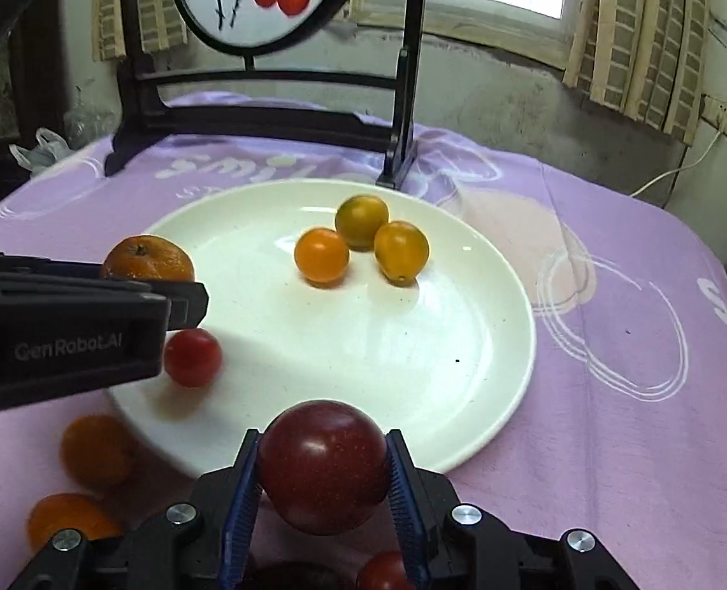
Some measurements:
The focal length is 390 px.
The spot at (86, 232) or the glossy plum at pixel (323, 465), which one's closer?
the glossy plum at pixel (323, 465)
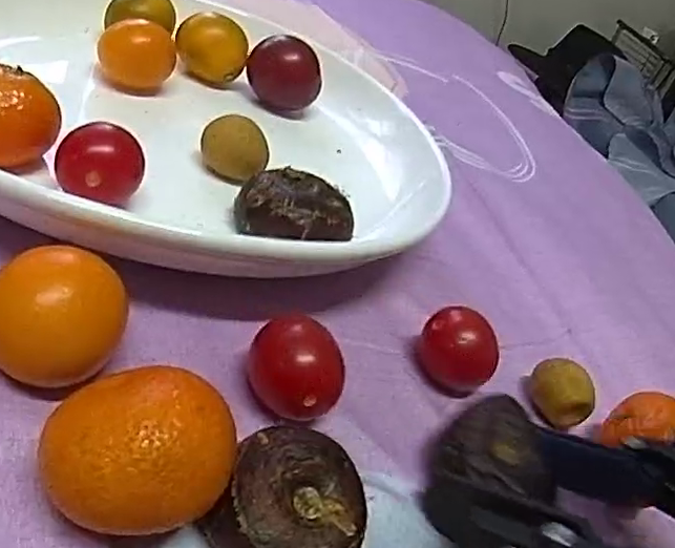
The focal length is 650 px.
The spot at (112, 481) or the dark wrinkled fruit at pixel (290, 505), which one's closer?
the spot at (112, 481)
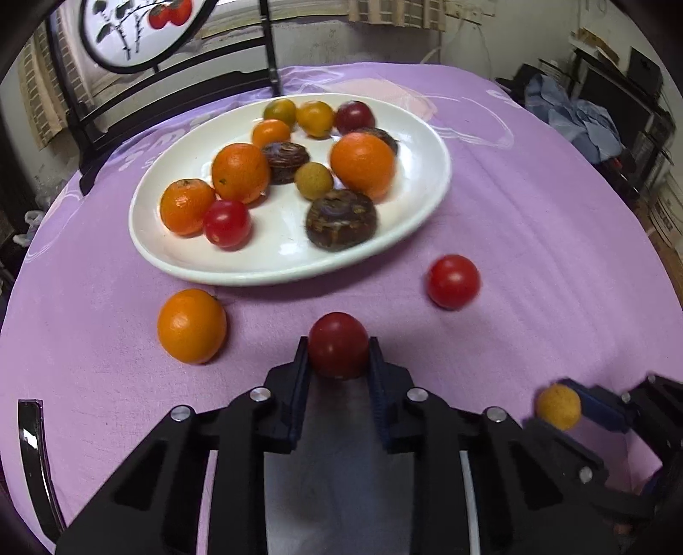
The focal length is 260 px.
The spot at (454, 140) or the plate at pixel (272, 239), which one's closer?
the plate at pixel (272, 239)
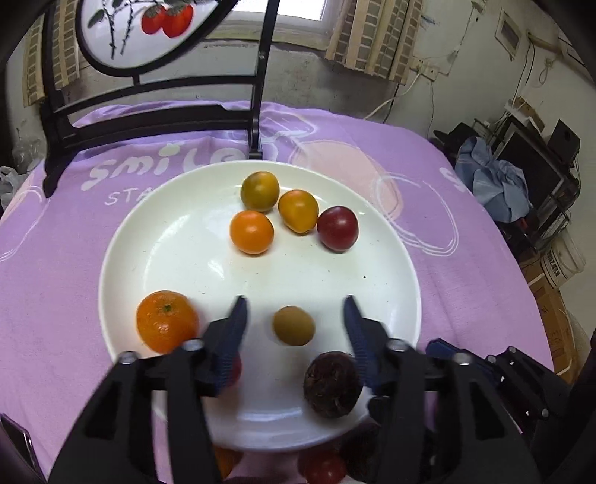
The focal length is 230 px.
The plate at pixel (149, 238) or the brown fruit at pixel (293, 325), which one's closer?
the brown fruit
